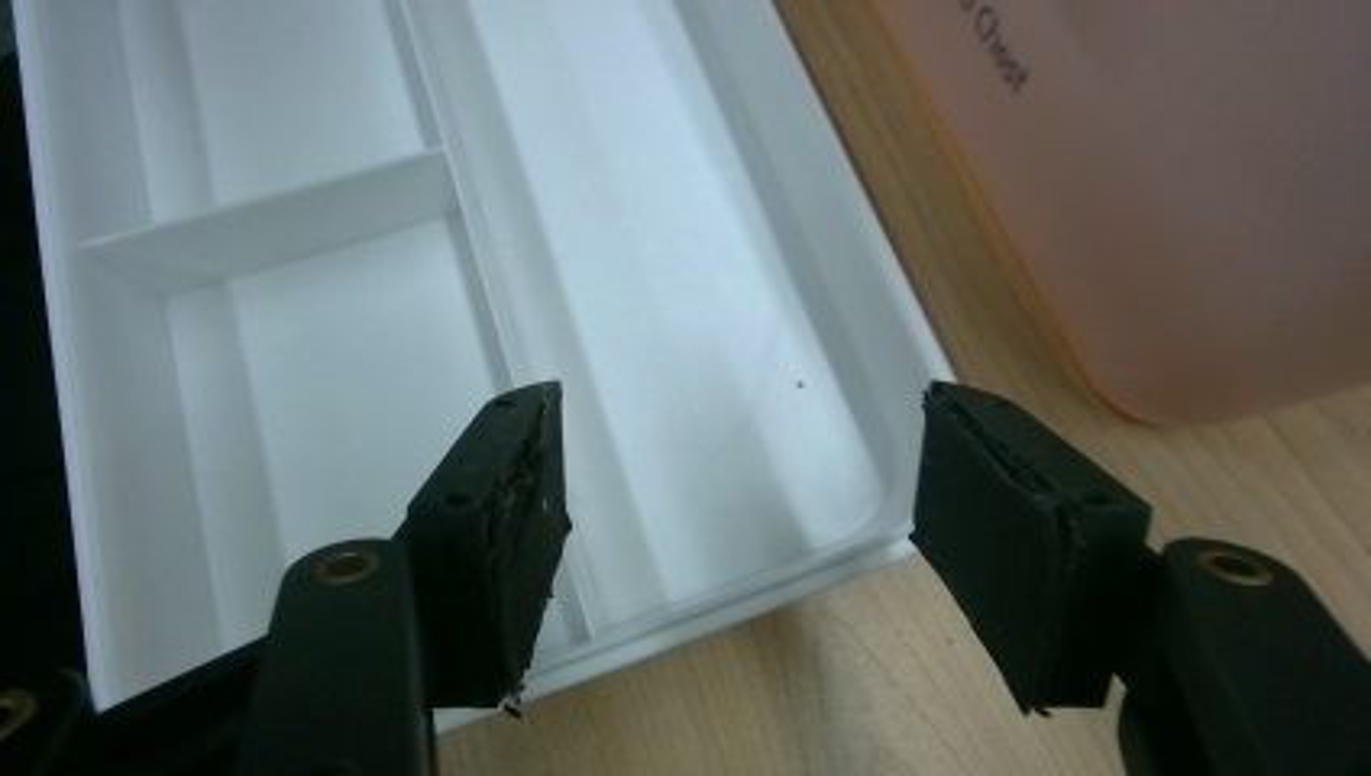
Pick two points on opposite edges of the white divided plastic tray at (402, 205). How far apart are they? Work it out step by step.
True span ≈ 18.6 cm
Edges: (57, 352), (930, 333)
Span in pixels = √((930 - 57)² + (352 - 333)²) = 873 px
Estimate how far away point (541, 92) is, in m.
0.19
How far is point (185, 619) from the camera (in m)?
0.14
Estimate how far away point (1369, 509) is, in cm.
16.2
